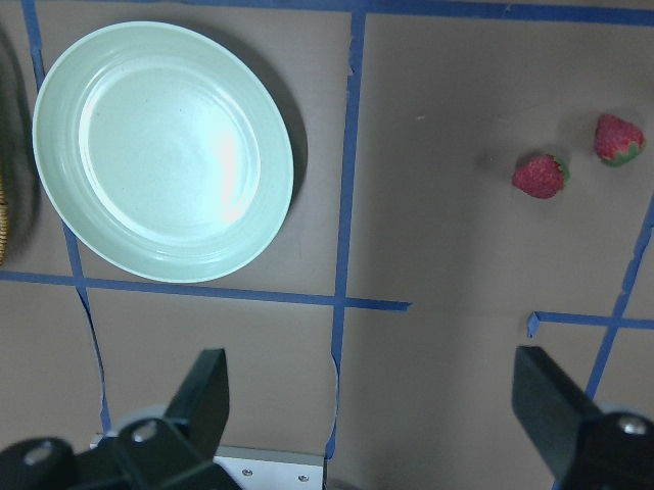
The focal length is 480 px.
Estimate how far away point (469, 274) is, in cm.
40.0
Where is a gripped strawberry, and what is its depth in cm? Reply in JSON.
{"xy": [544, 176], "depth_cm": 33.5}
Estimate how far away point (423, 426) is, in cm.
47.2
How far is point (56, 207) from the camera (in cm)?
37.1
